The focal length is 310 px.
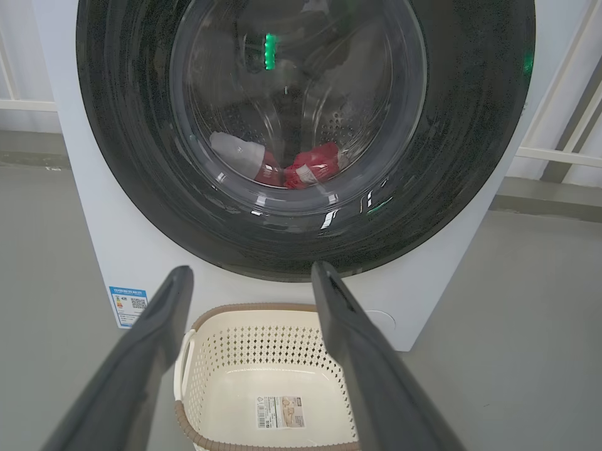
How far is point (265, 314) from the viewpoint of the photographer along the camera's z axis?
517 millimetres

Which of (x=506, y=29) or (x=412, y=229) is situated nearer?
(x=506, y=29)

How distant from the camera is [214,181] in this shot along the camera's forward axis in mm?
414

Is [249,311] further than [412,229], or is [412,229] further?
[249,311]

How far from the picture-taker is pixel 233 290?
50.7cm

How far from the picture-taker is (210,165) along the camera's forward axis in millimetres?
421

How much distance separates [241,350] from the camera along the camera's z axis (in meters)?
0.535

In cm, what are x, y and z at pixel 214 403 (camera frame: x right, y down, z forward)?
(-14.0, 29.2, 48.6)

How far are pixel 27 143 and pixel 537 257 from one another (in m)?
1.791

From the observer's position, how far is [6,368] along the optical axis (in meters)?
0.455

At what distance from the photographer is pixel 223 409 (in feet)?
1.573

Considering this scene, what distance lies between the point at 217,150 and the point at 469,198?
13.82 inches

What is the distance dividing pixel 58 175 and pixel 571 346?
158.4cm

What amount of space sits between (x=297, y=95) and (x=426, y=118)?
0.163 meters

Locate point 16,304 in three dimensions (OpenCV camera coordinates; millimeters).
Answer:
(-598, 170, 561)

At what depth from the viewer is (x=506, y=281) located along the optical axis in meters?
0.885

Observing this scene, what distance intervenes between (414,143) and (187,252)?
0.346m

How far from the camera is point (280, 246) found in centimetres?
41.9

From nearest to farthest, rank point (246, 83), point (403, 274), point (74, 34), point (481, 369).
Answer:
point (74, 34) → point (246, 83) → point (403, 274) → point (481, 369)

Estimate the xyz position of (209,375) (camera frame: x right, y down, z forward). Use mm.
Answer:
(-155, 257, 506)

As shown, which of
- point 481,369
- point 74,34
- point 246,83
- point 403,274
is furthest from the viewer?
point 481,369

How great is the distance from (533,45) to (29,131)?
1.504 m

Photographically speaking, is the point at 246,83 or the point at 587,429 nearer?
the point at 246,83
